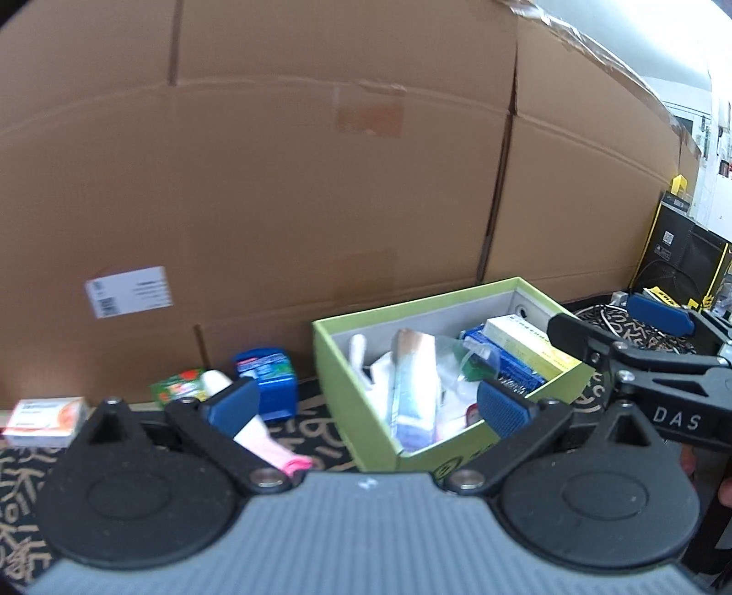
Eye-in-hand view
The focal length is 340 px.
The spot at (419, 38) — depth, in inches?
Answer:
9.5 in
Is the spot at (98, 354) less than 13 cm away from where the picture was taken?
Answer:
nope
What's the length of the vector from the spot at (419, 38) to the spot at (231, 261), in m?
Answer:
0.265 m
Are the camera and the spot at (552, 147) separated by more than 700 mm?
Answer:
nope
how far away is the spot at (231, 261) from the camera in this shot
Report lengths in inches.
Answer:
11.1 in
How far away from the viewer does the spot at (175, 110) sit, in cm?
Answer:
19.9 cm
